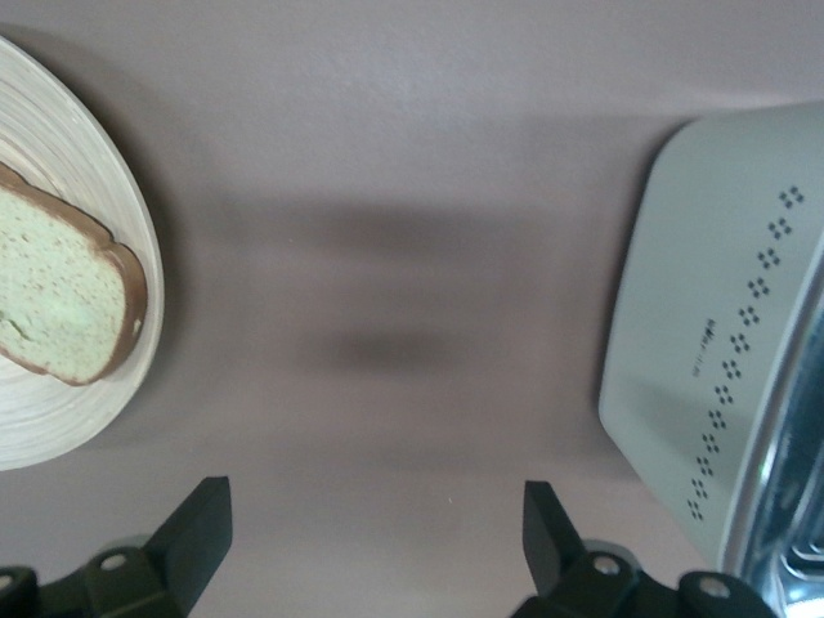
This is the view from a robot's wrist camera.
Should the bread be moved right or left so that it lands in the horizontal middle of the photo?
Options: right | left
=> right
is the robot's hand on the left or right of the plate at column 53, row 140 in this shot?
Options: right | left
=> right
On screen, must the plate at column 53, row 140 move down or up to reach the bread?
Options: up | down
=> down
